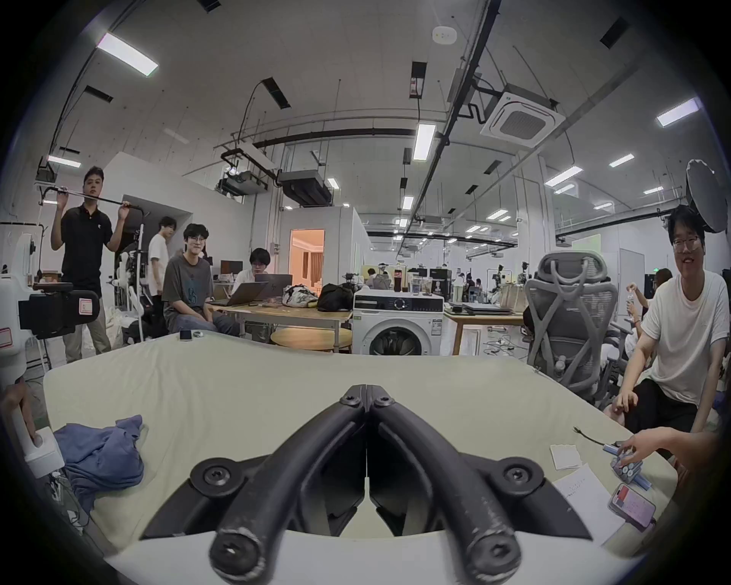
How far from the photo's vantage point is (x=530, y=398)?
0.549m

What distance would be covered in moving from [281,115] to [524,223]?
736.2cm

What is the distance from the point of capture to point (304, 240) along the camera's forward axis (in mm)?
6345

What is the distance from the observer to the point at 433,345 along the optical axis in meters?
1.357

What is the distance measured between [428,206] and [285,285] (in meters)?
7.876

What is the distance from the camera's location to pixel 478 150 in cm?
517.5

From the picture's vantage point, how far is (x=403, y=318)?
1352 millimetres

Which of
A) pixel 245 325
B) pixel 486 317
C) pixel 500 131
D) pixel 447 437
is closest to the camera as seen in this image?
pixel 447 437

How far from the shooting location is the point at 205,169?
453.4 centimetres

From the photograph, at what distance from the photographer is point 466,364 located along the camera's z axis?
0.934m

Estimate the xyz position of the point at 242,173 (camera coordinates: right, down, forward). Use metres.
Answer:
(-3.117, -3.032, 4.391)

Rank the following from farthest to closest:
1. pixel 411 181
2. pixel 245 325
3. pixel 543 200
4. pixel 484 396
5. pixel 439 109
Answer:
1. pixel 411 181
2. pixel 543 200
3. pixel 439 109
4. pixel 245 325
5. pixel 484 396

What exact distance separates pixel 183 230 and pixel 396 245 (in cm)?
693.0

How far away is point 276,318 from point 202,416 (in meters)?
0.843

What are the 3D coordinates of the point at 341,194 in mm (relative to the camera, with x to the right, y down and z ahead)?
(-922, -3753, 7722)

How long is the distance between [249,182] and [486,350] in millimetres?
6381

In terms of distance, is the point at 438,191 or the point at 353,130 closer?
the point at 353,130

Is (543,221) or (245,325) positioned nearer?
(245,325)

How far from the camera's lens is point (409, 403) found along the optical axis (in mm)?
613

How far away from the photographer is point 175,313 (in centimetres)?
124.8

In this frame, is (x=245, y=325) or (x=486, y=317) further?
(x=245, y=325)

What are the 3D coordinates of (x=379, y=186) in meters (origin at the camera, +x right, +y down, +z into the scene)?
(0.539, -3.976, 7.496)

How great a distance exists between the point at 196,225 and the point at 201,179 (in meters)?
5.429
